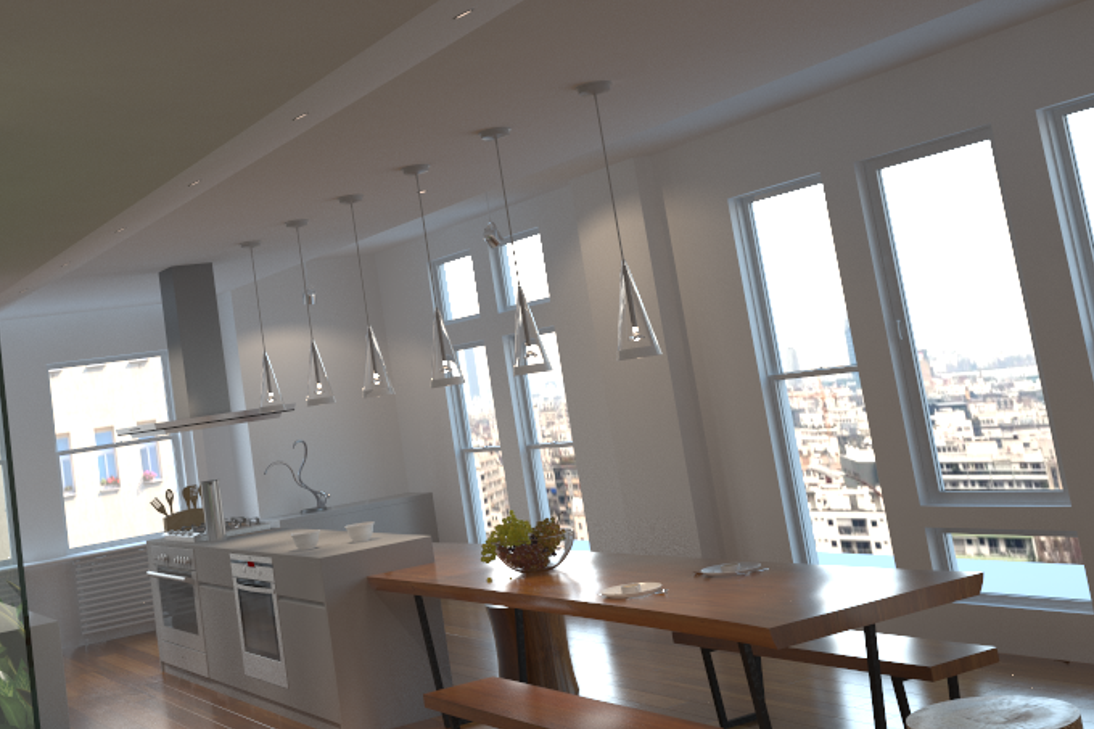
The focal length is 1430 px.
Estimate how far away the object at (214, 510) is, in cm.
850.8
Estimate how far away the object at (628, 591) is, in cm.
517.6
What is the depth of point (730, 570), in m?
5.31
